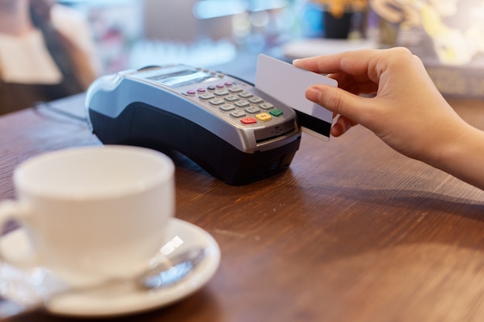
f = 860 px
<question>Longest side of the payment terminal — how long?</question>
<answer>18.9 cm.</answer>
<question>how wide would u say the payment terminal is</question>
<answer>7.8 cm.</answer>
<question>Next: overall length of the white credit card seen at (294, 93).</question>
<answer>9.0 cm.</answer>
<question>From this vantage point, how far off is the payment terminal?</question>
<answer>73.5 cm.</answer>
